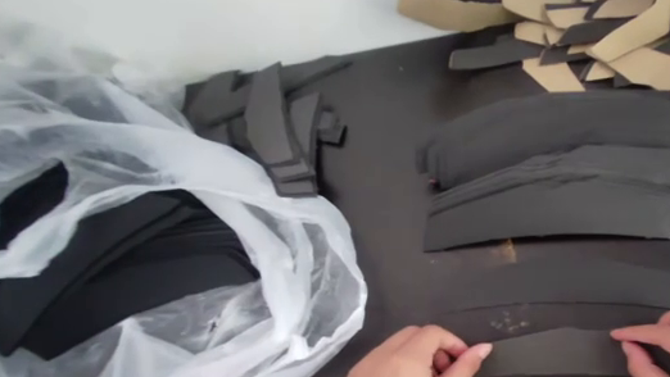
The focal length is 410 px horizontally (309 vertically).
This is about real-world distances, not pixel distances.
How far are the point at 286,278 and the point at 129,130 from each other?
8.25 inches

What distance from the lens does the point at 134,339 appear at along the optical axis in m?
0.388

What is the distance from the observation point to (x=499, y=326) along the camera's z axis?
0.890 feet

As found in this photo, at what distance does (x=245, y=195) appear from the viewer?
0.431 m

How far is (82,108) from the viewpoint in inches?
19.69

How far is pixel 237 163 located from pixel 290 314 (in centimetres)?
20.8

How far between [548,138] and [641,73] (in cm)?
18.4

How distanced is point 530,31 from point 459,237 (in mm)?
351

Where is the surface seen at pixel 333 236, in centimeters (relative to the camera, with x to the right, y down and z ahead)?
(-0.3, 5.1, 35.5)

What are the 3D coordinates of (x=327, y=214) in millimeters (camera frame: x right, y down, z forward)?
(-6, 30, 381)

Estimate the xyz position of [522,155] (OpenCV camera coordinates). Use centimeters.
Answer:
(14.7, -3.9, 32.6)

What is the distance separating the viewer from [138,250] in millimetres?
414

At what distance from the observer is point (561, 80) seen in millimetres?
441

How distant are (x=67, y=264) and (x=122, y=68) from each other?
1.051 ft

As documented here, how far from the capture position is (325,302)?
13.66 inches

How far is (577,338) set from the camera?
236 millimetres

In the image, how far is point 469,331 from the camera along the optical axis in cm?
27.8
